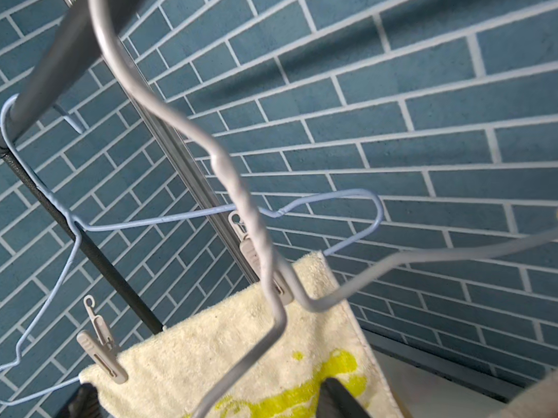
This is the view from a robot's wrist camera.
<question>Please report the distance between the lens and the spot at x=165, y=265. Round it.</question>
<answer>The depth is 69 centimetres.</answer>
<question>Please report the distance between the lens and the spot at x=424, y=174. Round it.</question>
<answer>The depth is 42 centimetres.</answer>
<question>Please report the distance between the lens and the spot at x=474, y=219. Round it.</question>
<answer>The depth is 43 centimetres.</answer>
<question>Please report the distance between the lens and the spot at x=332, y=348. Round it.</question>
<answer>The depth is 32 centimetres.</answer>
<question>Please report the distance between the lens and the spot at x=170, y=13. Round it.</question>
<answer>The depth is 45 centimetres.</answer>
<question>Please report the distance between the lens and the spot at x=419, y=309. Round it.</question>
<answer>The depth is 59 centimetres.</answer>
